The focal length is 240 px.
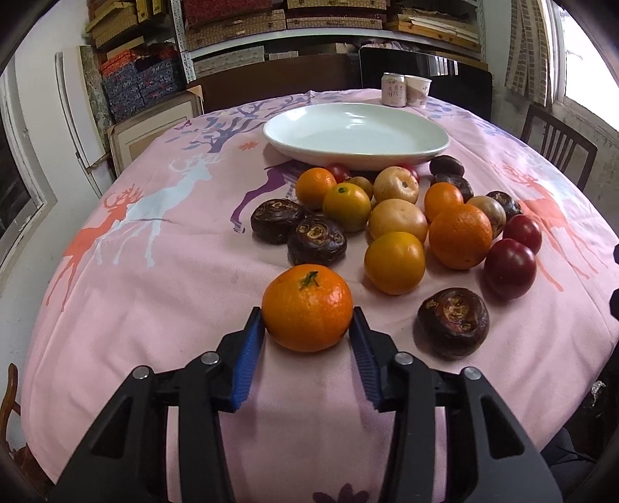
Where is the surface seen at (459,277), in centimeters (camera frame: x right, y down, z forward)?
(10.6, 1.5, 14.0)

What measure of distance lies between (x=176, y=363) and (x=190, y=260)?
8.3 centimetres

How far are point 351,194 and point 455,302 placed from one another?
3.97 inches

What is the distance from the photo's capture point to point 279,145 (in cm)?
23.7

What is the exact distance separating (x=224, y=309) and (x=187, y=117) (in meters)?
1.29

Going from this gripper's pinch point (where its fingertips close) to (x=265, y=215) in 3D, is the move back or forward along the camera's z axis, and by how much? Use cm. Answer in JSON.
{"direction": "forward", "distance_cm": 4.6}

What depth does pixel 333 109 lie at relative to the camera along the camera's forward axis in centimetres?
36.9

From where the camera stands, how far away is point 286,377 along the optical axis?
4.32 inches

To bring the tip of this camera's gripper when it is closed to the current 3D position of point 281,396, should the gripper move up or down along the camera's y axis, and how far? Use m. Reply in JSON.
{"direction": "down", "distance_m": 0.035}

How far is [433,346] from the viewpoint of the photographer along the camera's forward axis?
0.10 meters

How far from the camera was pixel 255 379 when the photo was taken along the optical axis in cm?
10.9

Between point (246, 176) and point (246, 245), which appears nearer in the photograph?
point (246, 245)

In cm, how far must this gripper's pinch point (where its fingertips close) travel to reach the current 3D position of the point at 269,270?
4.5

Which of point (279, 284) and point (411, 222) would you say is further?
point (411, 222)

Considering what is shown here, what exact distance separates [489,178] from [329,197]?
0.23m

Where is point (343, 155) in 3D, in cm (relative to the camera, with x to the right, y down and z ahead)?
(3.4, -9.2, 20.5)

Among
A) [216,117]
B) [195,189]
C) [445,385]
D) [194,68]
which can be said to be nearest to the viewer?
[445,385]

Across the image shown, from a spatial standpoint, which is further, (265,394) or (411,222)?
(411,222)

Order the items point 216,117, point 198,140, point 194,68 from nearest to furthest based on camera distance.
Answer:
1. point 198,140
2. point 216,117
3. point 194,68

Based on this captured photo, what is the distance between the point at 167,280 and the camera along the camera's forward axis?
0.16 meters

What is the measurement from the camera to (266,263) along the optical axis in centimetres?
16.6

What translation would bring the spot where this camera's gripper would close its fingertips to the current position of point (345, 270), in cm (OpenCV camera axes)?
(2.7, -2.4, 2.7)

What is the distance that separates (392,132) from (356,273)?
282 millimetres

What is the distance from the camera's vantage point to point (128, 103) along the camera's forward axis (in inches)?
36.87

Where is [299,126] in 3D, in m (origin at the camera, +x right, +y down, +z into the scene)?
(-0.011, -0.202, 0.338)

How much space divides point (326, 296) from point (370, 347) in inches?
1.19

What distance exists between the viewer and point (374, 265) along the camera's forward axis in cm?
12.9
